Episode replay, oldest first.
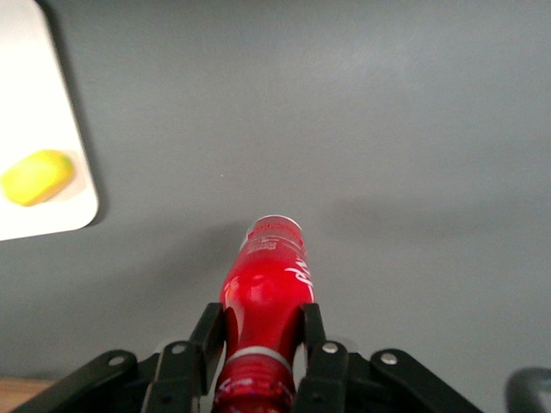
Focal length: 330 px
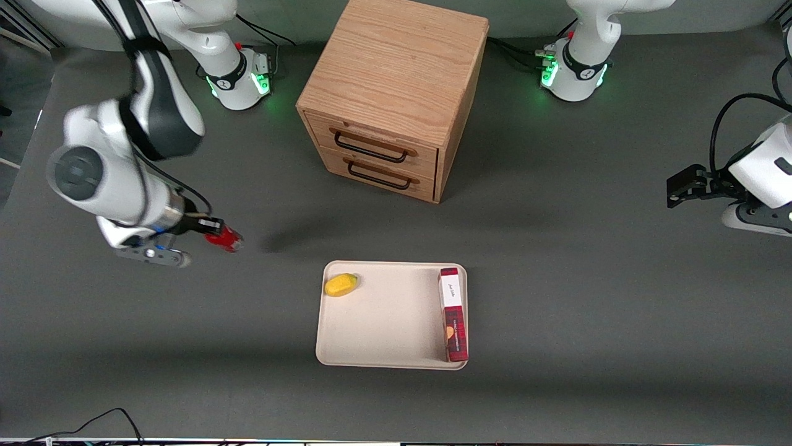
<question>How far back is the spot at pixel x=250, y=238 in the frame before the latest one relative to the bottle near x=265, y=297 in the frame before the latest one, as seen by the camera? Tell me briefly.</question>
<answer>Something like 6.9 centimeters.</answer>
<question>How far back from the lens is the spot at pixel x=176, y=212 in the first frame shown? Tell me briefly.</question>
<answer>It's 40.4 centimeters away.</answer>
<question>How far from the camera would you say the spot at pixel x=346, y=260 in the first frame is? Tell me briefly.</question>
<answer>Depth: 43.7 centimeters.</answer>
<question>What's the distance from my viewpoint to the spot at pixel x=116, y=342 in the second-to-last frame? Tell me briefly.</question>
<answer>44.2 centimeters from the camera.</answer>
